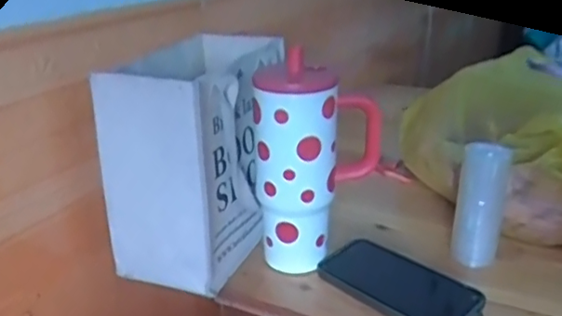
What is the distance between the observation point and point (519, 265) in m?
0.661

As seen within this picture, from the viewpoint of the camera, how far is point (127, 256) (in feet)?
1.994

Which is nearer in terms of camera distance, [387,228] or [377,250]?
[377,250]

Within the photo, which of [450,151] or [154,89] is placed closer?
[154,89]

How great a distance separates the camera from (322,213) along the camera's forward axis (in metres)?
0.610

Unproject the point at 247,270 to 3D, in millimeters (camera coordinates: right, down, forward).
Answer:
(-37, 127, 653)

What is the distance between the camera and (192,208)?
55.9 centimetres

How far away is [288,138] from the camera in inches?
22.08

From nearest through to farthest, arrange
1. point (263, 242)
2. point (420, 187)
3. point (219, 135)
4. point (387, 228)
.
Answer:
point (219, 135) → point (263, 242) → point (387, 228) → point (420, 187)

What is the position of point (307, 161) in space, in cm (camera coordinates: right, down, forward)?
(2.6, 0.3, 56.8)

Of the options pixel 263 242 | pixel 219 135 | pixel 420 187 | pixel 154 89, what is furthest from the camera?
pixel 420 187

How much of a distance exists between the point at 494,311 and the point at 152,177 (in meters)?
0.357

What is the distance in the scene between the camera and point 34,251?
1.910 ft

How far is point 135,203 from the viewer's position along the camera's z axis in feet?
1.903

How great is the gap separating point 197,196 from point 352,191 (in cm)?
27.6

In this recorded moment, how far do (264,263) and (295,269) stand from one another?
0.039 meters

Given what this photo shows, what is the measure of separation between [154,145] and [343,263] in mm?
254

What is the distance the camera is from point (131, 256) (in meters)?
0.606

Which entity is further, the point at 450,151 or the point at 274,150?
the point at 450,151

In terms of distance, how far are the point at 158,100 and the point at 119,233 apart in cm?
16.3

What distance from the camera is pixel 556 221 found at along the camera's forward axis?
0.664 metres

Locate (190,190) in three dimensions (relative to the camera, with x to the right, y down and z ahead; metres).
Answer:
(-0.086, 0.031, 0.550)

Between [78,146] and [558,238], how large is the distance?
1.781ft
